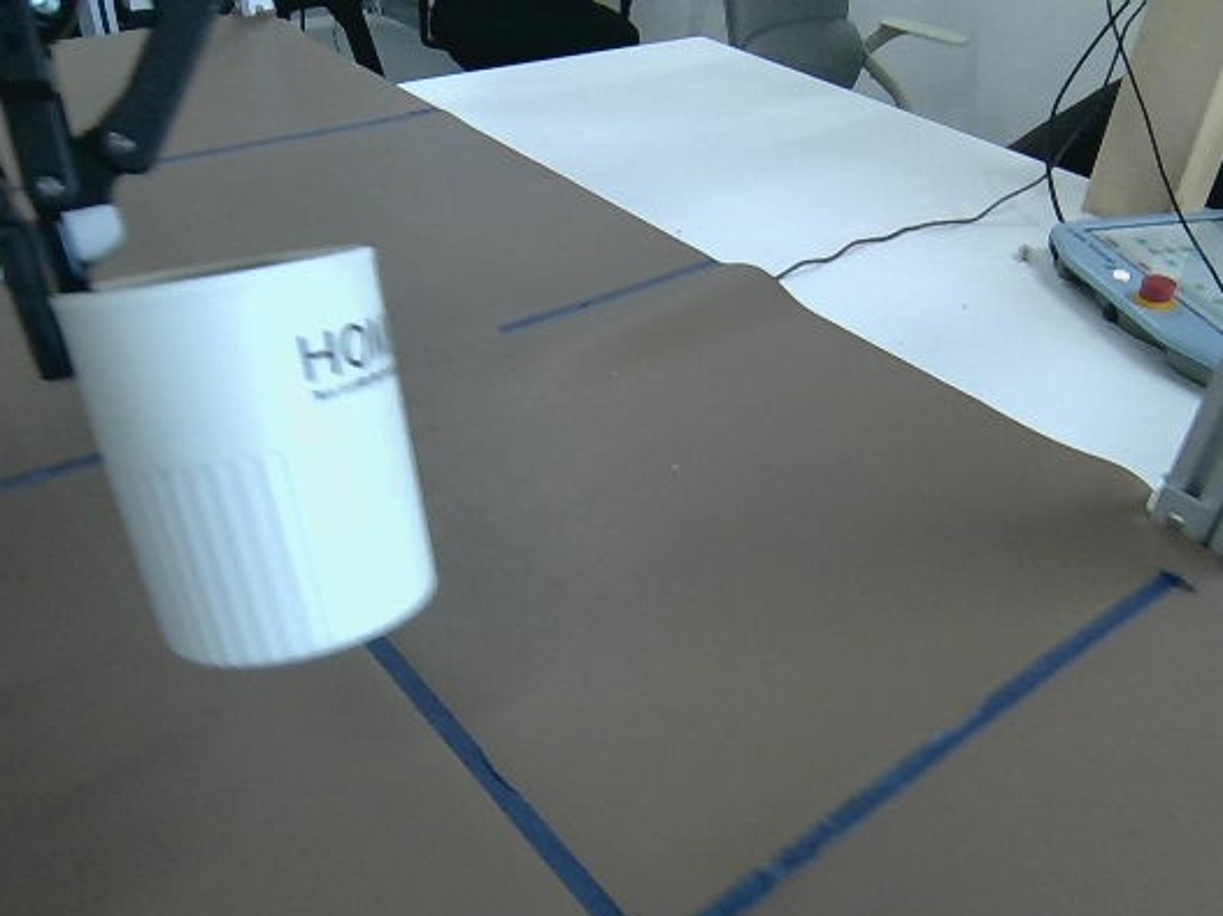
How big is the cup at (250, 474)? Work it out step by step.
Physical size ≈ 10.8 cm
Edge pixels: (211, 268), (287, 661)
Size in pixels = √((287 − 211)² + (661 − 268)²) = 400 px
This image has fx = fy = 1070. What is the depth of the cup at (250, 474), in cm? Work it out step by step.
Distance from the camera = focal length × physical size ÷ size in pixels = 1070 × 10.8 ÷ 400 = 28.9 cm
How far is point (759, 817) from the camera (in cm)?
41.9
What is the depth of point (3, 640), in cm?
47.3
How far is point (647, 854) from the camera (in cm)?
40.3
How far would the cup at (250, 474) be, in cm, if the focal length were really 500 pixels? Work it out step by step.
Distance from the camera = focal length × physical size ÷ size in pixels = 500 × 10.8 ÷ 400 = 13.5 cm
